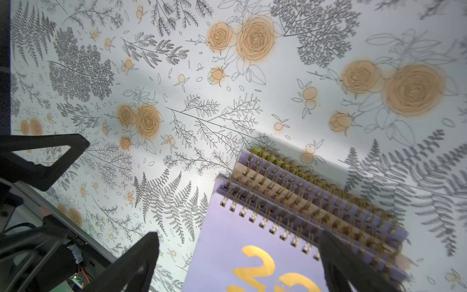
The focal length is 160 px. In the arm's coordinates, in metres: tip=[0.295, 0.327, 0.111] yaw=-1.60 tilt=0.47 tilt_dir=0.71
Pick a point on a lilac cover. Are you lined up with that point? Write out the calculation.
Lilac cover: pixel (229, 232)
Spot straight below the gripper: (250, 212)
Gap right in the image ≈ -0.017 m
Gap up in the image ≈ -0.021 m
Image right, in the arm's axes = (cos(yaw), sin(yaw)) = (cos(-1.60), sin(-1.60)) = (-0.029, -1.000)
Image up, in the arm's axes = (-sin(yaw), cos(yaw)) = (1.000, -0.029)
Move = gap right × image right + gap up × image up = -0.017 × (-0.029, -1.000) + (-0.021) × (1.000, -0.029) = (-0.021, 0.018) m
Target = tip + move = (0.295, 0.327) + (-0.021, 0.018) = (0.274, 0.345) m
Distance to move = √((-0.021)² + 0.018²) = 0.028 m
Lined up (within 0.02 m)? 0.028 ≥ 0.02, so no
